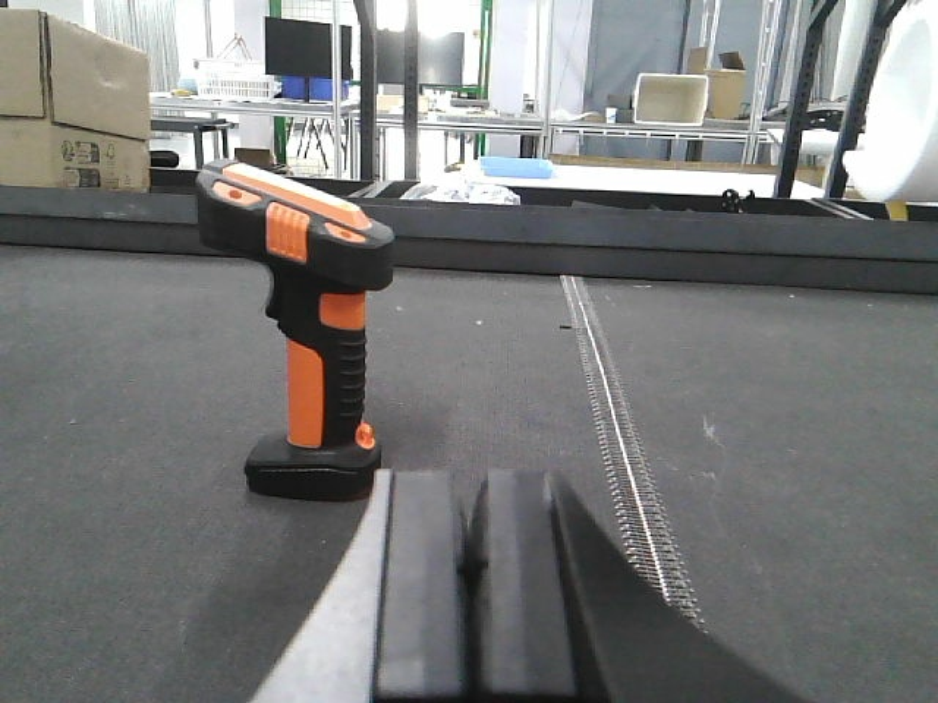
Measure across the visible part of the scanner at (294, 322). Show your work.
Real span ≈ 17.9 cm
Edges: (294, 182), (294, 497)
Span in the image = 497 - 182 = 315 px
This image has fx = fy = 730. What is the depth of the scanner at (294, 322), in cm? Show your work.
Depth = focal length · real span / span in the image = 730 · 17.9 / 315 = 41.5 cm
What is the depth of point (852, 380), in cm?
62.6
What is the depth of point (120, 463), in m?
0.45
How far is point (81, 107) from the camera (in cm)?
100.6
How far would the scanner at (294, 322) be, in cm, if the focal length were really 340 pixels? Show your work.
Depth = focal length · real span / span in the image = 340 · 17.9 / 315 = 19.3 cm
